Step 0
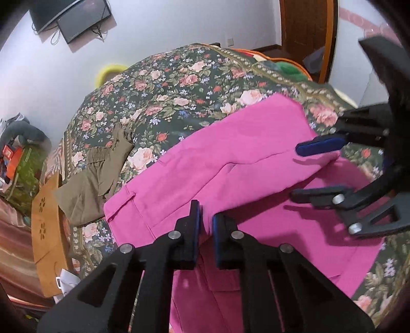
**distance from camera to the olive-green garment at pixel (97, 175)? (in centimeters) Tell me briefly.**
Approximately 36.0 centimeters.

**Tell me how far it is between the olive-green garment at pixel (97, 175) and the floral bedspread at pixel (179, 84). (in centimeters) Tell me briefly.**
About 35.4 centimeters apart.

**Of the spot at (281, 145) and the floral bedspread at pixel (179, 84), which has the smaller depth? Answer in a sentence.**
The spot at (281, 145) is nearer.

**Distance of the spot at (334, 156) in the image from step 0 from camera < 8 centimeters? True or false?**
False

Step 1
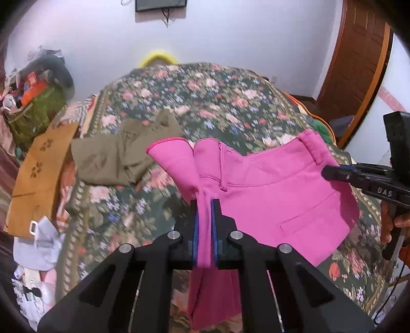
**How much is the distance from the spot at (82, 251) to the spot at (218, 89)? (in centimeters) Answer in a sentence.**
It comes to 65.7 centimeters.

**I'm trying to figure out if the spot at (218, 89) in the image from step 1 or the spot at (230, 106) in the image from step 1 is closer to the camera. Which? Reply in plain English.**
Looks like the spot at (230, 106) in the image from step 1.

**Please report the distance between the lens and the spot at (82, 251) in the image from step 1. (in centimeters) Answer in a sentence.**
It's roughly 20.3 centimeters from the lens.

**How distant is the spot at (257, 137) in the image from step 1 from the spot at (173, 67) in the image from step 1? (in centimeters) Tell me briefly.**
roughly 52.7 centimeters

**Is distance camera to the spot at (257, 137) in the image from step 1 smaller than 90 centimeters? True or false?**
True

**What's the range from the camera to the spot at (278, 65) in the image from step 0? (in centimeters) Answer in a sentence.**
I'd estimate 34.4 centimeters.

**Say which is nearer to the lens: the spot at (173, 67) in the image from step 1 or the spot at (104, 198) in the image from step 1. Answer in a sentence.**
The spot at (104, 198) in the image from step 1 is the nearer one.

